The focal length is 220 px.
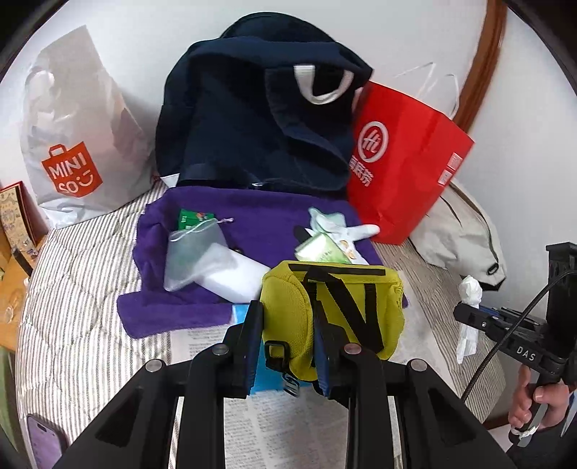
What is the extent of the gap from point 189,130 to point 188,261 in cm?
25.4

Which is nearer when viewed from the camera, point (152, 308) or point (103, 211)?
point (152, 308)

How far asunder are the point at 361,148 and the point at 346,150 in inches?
1.24

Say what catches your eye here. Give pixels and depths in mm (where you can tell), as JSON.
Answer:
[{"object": "green tissue pack", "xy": [321, 249], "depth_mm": 302}, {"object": "white Miniso bag", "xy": [76, 144]}, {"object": "mesh pouch", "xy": [195, 256]}, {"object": "purple towel", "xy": [252, 213], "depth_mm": 368}, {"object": "red paper bag", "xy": [404, 166], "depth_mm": 301}, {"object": "yellow pouch", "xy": [339, 307], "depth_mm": 129}]

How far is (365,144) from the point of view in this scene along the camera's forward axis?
1.245 feet

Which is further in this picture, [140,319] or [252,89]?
[252,89]

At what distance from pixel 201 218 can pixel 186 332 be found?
18.0 centimetres

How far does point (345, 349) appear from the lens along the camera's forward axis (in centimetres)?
7.8

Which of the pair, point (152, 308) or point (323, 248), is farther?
point (323, 248)

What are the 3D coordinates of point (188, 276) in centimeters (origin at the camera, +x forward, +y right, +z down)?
(23.0, -10.8, 2.9)

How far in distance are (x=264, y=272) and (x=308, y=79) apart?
26.2 centimetres

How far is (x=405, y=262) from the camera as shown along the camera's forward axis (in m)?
0.41

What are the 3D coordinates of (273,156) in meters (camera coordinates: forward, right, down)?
(0.400, -0.023, -0.183)

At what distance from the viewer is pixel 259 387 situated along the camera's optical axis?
6.31 inches

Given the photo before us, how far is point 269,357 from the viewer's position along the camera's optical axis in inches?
4.28

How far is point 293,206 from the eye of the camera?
1.279ft

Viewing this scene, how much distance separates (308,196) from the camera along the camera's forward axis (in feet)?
1.28

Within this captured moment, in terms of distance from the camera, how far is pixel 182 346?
21.2cm
